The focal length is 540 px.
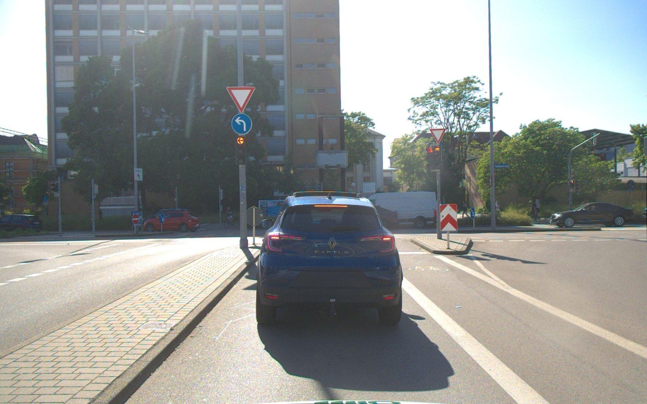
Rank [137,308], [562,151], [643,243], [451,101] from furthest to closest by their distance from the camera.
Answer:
[451,101] > [562,151] > [643,243] > [137,308]

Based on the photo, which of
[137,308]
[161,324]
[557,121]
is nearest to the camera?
[161,324]

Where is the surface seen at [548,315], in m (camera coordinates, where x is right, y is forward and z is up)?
(2.96, 7.33, -1.51)

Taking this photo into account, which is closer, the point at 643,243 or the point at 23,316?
the point at 23,316

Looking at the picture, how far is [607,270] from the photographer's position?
11.9m

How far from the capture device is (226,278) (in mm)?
9705

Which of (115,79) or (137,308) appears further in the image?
(115,79)

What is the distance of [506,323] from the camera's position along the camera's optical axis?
6.92m

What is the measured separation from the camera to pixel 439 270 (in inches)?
461

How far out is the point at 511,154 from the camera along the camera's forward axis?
157 feet

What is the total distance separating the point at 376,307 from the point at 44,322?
4.24 m

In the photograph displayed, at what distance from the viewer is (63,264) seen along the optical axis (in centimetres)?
1440

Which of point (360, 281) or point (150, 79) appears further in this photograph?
point (150, 79)

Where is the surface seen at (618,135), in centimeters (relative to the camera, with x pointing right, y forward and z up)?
(4039, 7580, 841)

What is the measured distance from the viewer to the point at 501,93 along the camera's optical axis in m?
70.6

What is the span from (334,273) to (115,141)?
4968 cm

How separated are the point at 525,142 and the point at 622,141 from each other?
3903cm

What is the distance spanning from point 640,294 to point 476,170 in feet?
144

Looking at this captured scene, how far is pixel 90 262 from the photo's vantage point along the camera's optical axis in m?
14.4

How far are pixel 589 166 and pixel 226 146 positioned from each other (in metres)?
35.1

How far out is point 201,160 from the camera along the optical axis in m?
57.4

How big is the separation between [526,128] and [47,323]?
46521 mm

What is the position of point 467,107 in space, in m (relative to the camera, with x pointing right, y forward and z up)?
(17.13, 67.10, 10.78)
